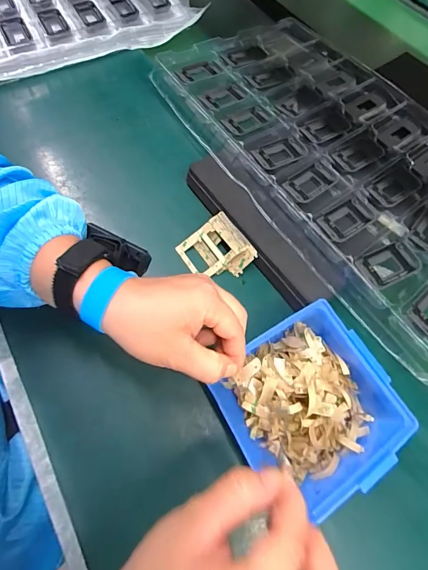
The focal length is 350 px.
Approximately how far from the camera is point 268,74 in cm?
47.8

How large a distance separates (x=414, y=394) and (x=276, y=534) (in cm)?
24.5

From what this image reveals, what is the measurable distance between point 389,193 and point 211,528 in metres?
0.39

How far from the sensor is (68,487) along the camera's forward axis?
365 millimetres

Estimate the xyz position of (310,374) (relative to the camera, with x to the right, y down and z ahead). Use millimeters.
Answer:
(87, 71, 361)

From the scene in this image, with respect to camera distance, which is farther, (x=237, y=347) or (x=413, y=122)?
(x=413, y=122)

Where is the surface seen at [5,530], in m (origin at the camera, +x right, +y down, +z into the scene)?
(-0.204, 0.221, 0.394)

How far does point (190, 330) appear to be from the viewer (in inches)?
10.51

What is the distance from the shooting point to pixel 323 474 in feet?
1.13

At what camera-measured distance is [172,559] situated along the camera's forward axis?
0.22 meters

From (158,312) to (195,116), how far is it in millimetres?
306

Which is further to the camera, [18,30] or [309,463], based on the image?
[18,30]

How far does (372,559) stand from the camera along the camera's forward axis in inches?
14.32

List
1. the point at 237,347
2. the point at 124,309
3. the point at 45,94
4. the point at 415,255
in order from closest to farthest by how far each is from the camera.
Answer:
the point at 124,309, the point at 237,347, the point at 415,255, the point at 45,94

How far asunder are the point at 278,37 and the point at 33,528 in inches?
28.69

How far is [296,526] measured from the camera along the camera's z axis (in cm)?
21.9

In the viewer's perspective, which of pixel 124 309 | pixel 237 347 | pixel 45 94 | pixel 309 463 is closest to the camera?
pixel 124 309

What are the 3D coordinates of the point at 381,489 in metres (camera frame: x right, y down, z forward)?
(0.144, 0.165, 0.374)

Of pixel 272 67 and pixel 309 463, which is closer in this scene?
pixel 309 463

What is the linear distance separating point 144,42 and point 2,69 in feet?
0.72

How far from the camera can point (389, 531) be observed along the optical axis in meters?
0.37

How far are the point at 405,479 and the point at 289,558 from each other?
0.709 ft

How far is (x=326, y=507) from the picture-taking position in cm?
31.4
